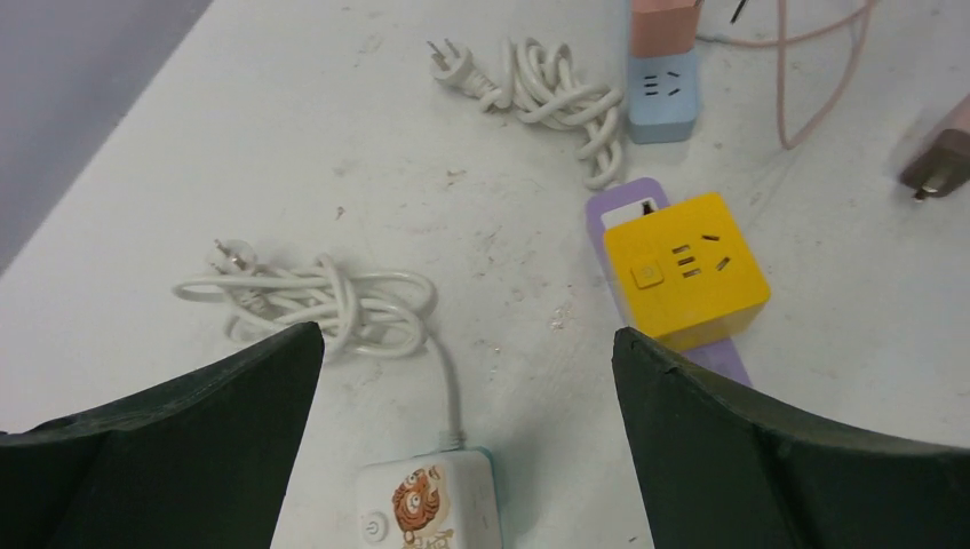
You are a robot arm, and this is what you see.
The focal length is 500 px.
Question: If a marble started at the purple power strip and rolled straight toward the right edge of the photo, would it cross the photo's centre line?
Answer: No.

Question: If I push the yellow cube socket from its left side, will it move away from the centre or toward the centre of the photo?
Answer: Away from the centre.

